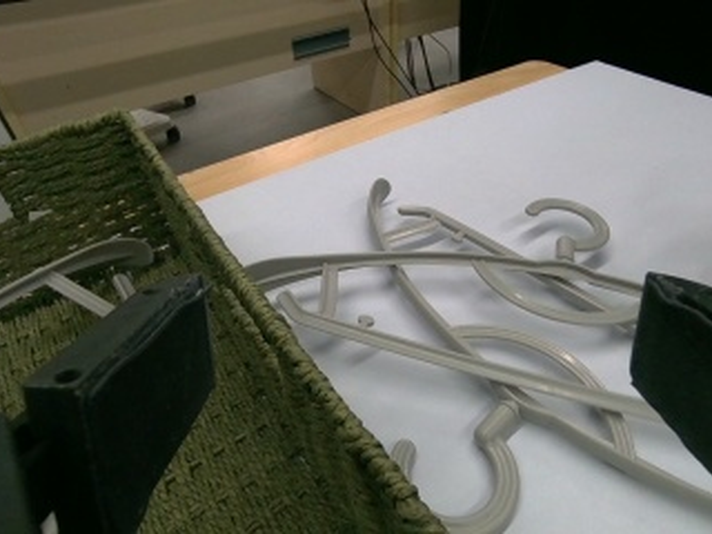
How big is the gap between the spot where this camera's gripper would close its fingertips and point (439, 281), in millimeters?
243

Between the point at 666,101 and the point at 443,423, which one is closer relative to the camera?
the point at 443,423

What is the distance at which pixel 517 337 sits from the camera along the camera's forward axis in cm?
29.9

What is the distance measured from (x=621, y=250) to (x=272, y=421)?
0.288 meters

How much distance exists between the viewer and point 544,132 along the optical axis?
1.704ft

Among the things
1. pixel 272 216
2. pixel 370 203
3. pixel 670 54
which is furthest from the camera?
pixel 670 54

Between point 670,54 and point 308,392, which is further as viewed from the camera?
point 670,54

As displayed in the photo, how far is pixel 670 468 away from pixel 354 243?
252mm

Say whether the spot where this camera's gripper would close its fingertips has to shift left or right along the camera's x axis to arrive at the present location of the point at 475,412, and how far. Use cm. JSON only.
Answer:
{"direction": "right", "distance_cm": 5.4}

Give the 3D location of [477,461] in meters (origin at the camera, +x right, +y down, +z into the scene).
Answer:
(0.063, 0.101, 0.247)

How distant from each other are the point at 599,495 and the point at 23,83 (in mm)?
1435

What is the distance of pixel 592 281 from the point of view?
0.329 m

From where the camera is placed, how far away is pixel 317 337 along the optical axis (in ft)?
1.043

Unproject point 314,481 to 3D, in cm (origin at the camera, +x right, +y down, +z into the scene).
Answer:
(-2.0, 10.6, 23.8)

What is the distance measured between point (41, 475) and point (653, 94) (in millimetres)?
701

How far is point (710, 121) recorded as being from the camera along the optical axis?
51.8 centimetres

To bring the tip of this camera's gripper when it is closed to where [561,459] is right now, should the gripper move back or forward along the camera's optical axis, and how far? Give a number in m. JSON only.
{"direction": "forward", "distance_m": 0.132}

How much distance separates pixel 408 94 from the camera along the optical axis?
73.82 inches

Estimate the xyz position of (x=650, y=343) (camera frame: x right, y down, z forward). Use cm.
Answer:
(5.4, 1.4, 8.6)

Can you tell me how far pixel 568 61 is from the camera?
1.313m

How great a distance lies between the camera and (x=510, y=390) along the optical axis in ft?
0.889

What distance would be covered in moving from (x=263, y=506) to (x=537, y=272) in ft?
0.757

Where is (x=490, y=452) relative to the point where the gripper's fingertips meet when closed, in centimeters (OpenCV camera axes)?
(5.6, 8.8, 13.3)

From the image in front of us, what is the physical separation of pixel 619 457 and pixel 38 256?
0.372 metres

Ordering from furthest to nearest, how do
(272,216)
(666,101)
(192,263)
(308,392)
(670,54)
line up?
(670,54)
(666,101)
(272,216)
(192,263)
(308,392)

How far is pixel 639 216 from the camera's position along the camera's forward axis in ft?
1.302

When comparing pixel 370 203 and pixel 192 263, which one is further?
pixel 370 203
